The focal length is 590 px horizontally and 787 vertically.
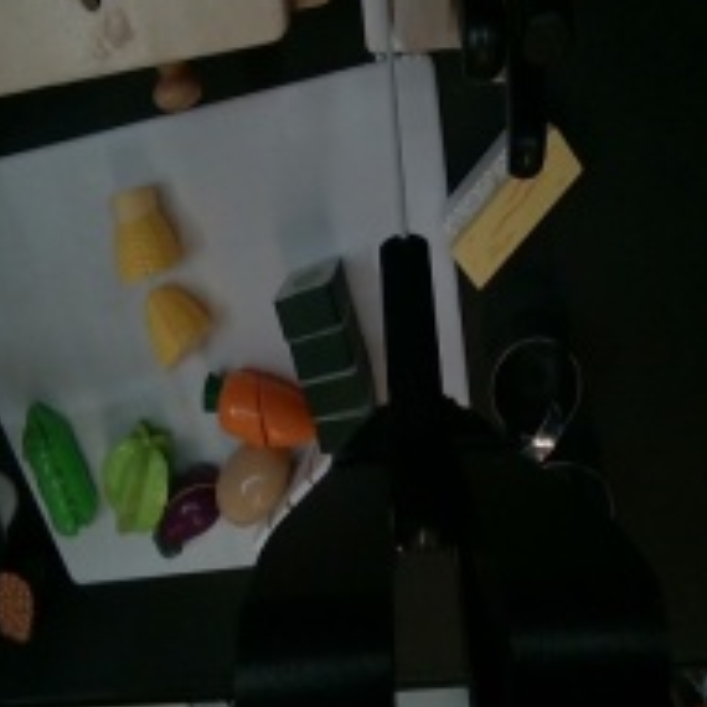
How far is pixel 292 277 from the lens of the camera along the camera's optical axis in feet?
1.249

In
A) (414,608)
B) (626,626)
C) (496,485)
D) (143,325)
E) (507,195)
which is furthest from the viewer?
(414,608)

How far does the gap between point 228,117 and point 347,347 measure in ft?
0.411

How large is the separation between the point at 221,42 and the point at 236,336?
19.4 centimetres

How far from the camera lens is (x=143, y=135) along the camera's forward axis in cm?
36.6

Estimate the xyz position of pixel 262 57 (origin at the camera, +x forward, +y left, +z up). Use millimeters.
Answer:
(340, 52, 127)

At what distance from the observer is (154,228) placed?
14.22 inches

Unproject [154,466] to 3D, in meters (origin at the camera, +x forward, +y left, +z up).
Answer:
(0.430, 0.143, -0.062)

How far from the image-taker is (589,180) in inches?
13.22

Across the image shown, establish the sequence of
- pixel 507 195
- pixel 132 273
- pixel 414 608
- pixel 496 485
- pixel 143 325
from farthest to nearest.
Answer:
pixel 414 608
pixel 143 325
pixel 132 273
pixel 507 195
pixel 496 485

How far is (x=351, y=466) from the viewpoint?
0.106 m

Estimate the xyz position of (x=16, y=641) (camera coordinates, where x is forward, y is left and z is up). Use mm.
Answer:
(576, 324, -208)

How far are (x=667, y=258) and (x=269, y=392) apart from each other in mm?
261

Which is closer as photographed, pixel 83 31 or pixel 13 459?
pixel 83 31

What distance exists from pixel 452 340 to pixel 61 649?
447mm

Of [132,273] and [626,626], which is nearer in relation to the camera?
[626,626]

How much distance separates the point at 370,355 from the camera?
400 mm

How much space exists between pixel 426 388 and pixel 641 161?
10.53 inches

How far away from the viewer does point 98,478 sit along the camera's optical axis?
477 millimetres

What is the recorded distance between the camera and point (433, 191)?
0.352 m

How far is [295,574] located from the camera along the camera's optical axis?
0.080 m

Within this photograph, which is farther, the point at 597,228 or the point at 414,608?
the point at 414,608

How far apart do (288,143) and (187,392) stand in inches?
6.38
